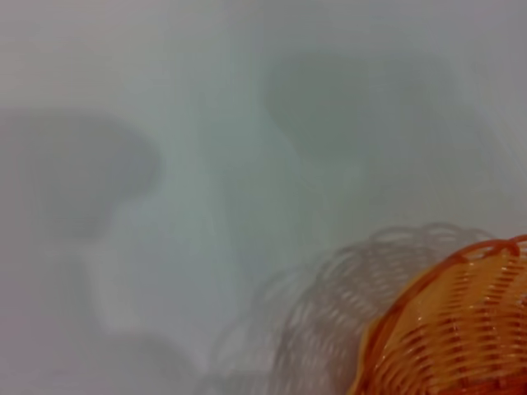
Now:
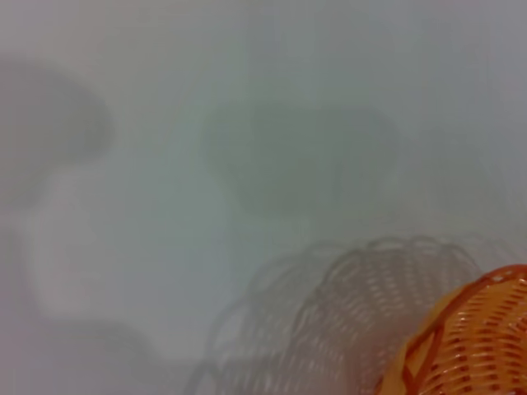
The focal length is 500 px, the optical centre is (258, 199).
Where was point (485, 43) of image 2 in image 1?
out of view
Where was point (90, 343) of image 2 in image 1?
[283, 158]
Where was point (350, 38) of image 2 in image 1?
out of view
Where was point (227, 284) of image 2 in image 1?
[364, 111]
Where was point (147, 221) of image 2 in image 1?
[297, 72]
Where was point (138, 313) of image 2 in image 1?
[308, 136]
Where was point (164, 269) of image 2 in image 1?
[317, 105]
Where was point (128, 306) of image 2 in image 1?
[300, 132]
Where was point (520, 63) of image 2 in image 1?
out of view
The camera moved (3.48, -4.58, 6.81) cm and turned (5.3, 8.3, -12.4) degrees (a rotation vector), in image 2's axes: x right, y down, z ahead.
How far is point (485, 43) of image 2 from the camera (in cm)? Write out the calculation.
Same point in image 1: out of view, so can't triangulate
Depth ≈ 34.2 cm
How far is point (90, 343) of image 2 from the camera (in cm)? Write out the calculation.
Same point in image 1: (283, 158)
Lens distortion: small
Without the rotation = (283, 158) rotated by (-5.3, -8.3, 12.4) degrees = (214, 203)
Disparity in y = 203 − 343 = -140 px
Pixels from centre = 203 − 199 = 4 px
Depth = (focal length × move down − pixels from centre × move ahead) / disparity = (500 × (-4.58) − 4 × 6.81) / (-140) = (-2290 − 27.24) / (-140) = -2317.24 / (-140) = 16.6 cm
